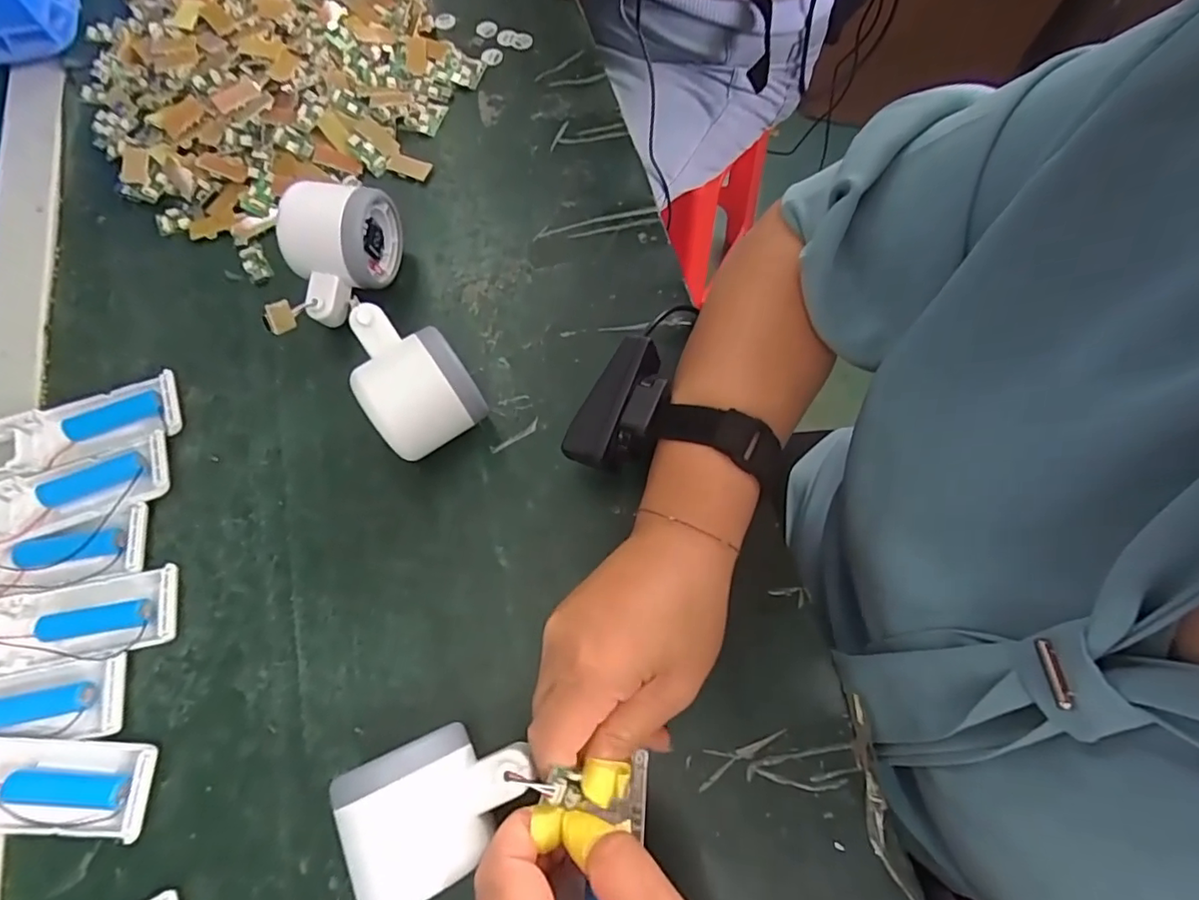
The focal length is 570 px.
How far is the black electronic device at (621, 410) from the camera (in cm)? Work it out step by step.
Opposite edges: (649, 337), (571, 460)
Actual span ≈ 7.5 cm
Span in the image = √((649 − 571)² + (460 − 337)²) = 146 px
Distance = focal length × actual span ÷ span in the image = 570 × 7.5 ÷ 146 = 29.3 cm
